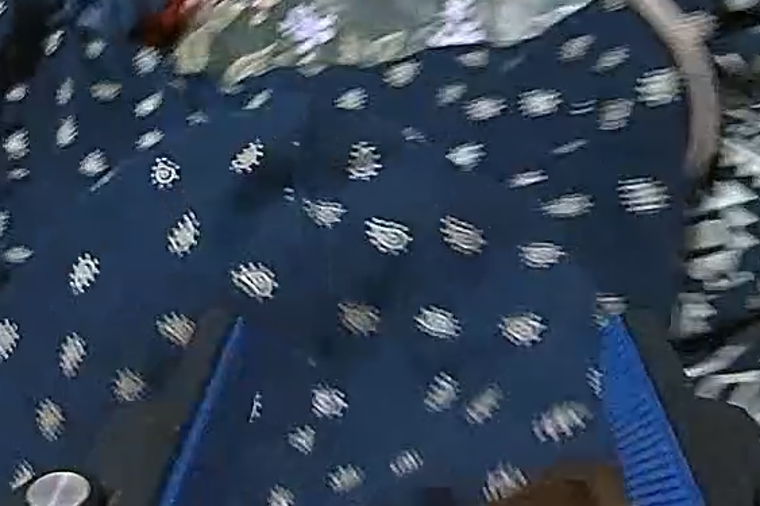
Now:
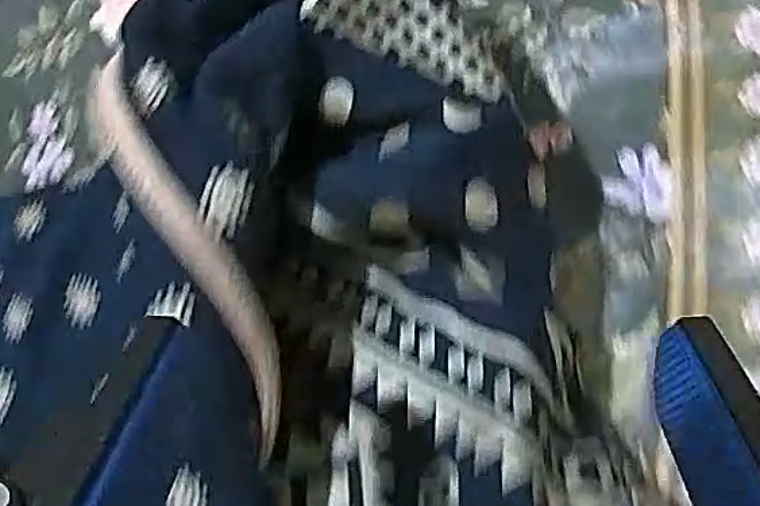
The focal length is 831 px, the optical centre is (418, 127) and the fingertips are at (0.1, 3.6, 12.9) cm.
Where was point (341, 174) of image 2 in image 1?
[738, 39]
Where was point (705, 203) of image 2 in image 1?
out of view
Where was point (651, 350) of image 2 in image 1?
out of view
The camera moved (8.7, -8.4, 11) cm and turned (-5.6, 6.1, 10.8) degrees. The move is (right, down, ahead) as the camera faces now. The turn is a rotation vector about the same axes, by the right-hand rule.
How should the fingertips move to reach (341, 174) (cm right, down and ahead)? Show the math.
Match in image 1: (738, 39)
Lens distortion: too large to triangulate
Depth by eye ≈ 16.5 cm
Right of the camera = (x - centre x) · depth / focal length = (341 - 418) · 16.5 / 831 = -1.5 cm
Down from the camera = (y - centre y) · depth / focal length = (174 - 127) · 16.5 / 831 = 0.9 cm
From the fingertips = (right, down, depth) - fingertips = (-1.5, 0.9, 16.5) - (0.1, 3.6, 12.9) = (-1.6, -2.7, 3.6) cm
Between the fingers? no
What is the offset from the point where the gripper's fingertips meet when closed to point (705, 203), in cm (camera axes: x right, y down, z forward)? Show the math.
Match in image 1: out of view, so can't triangulate
Depth by eye ≈ 19.1 cm
Right of the camera ≈ 6.9 cm
Down from the camera ≈ 1.8 cm
From the fingertips = (right, down, depth) - fingertips = (6.9, 1.8, 19.1) - (0.1, 3.6, 12.9) = (6.8, -1.8, 6.2) cm
Between the fingers? no
